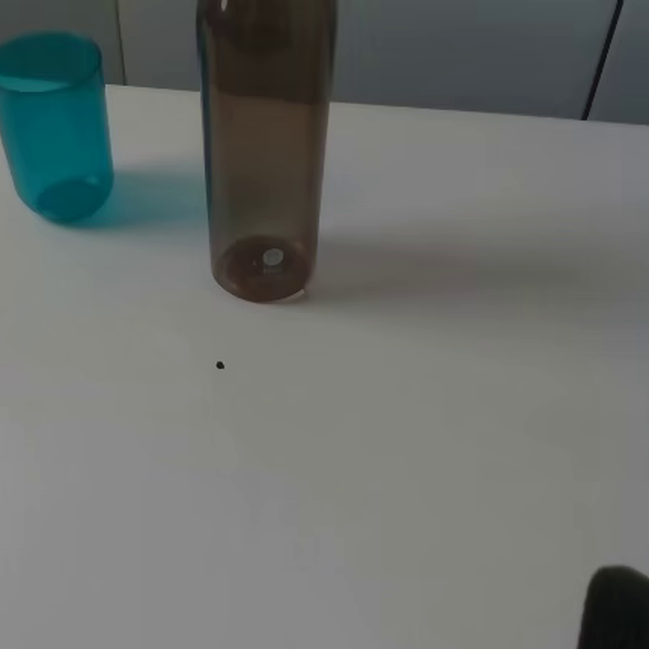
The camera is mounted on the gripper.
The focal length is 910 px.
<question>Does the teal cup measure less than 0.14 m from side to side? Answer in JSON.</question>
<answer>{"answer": true}</answer>
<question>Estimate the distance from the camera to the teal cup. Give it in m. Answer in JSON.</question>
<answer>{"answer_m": 0.537}</answer>
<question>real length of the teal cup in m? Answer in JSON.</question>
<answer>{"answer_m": 0.114}</answer>
